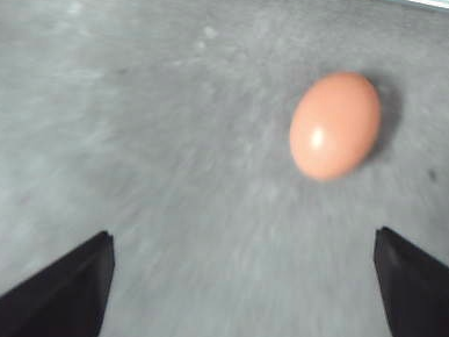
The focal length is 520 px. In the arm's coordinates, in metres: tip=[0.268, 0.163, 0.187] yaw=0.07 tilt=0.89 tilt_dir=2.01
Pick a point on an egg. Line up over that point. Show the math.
Egg: pixel (335, 121)
Going straight down, the gripper lands at: (375, 311)
Offset right in the picture ≈ -0.004 m
Offset up in the picture ≈ 0.087 m
Picture right, in the arm's axes = (cos(yaw), sin(yaw)) = (cos(0.07), sin(0.07)) = (0.998, 0.070)
Picture up, in the arm's axes = (-sin(yaw), cos(yaw)) = (-0.070, 0.998)
Move = offset right · picture right + offset up · picture up = -0.004 · (0.998, 0.070) + 0.087 · (-0.070, 0.998) = (-0.010, 0.087) m
New position = tip + move = (0.268, 0.163) + (-0.010, 0.087) = (0.258, 0.250) m
Distance to move = √((-0.010)² + 0.087²) = 0.088 m
Lined up before the move (within 0.02 m)? 0.088 ≥ 0.02, so no
